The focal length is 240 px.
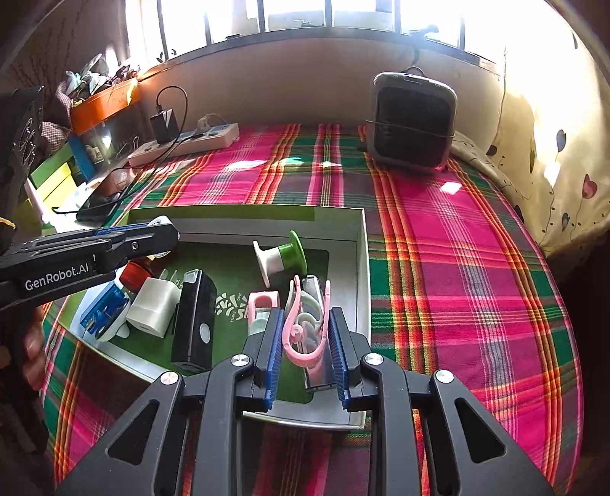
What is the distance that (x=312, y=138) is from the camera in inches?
14.63

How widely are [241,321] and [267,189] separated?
0.162m

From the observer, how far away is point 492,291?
15.5cm

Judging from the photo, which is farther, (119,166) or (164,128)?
(119,166)

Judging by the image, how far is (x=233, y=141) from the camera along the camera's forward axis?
0.385 m

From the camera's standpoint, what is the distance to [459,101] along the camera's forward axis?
0.327 metres

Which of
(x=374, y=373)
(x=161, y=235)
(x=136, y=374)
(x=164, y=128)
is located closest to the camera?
(x=374, y=373)

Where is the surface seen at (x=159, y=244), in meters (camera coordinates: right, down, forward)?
(-0.091, -0.007, 0.129)

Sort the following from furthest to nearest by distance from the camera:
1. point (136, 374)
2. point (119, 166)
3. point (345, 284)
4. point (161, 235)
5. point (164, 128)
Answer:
point (119, 166)
point (164, 128)
point (345, 284)
point (161, 235)
point (136, 374)

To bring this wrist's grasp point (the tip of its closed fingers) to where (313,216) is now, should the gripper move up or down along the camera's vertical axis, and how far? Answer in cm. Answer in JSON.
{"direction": "up", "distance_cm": 6.7}

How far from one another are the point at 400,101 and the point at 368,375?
28.8 centimetres

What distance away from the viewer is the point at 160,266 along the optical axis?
182mm

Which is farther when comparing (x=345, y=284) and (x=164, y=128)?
(x=164, y=128)

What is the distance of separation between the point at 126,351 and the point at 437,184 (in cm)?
38.1

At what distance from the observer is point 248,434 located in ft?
0.343

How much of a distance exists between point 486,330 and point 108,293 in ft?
1.006

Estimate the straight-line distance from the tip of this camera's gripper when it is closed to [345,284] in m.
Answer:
0.052

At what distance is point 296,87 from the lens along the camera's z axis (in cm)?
39.8

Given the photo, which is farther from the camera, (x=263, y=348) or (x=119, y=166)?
(x=119, y=166)

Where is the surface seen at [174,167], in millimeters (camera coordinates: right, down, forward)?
(-220, -151, 338)

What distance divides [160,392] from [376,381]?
70 mm

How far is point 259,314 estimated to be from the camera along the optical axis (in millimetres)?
134

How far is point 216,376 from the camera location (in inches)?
2.62

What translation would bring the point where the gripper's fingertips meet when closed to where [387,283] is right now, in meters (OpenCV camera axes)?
(0.063, -0.016, 0.041)

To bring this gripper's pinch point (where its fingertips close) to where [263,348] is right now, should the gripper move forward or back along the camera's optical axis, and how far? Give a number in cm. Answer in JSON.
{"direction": "back", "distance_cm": 4.5}

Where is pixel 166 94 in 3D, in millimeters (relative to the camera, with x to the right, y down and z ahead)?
(-357, -423, 427)
